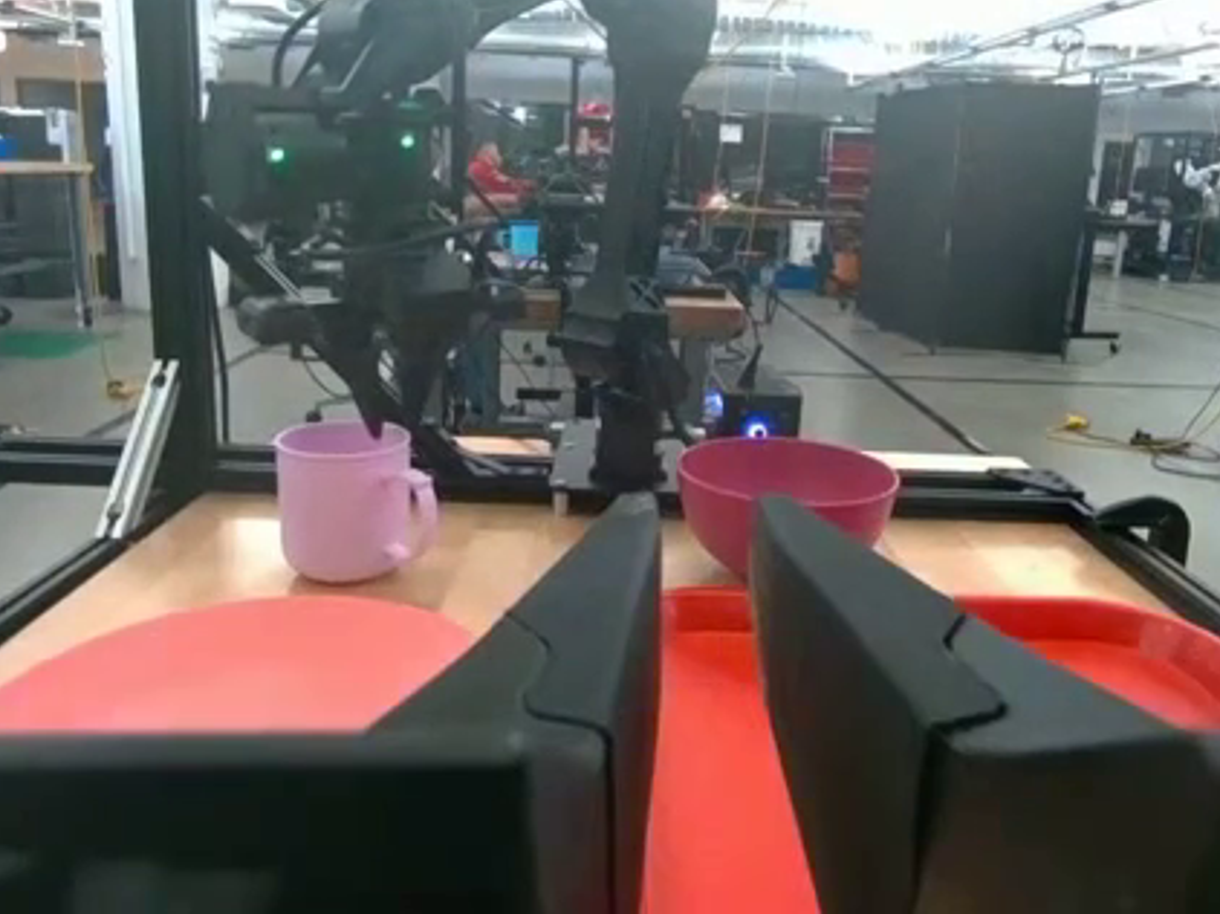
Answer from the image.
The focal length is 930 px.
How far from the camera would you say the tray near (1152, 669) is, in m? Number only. 0.539
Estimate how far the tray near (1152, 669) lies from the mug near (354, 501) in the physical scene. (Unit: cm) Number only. 50.2
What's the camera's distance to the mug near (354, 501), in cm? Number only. 61.6
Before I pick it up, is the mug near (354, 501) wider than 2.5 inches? yes
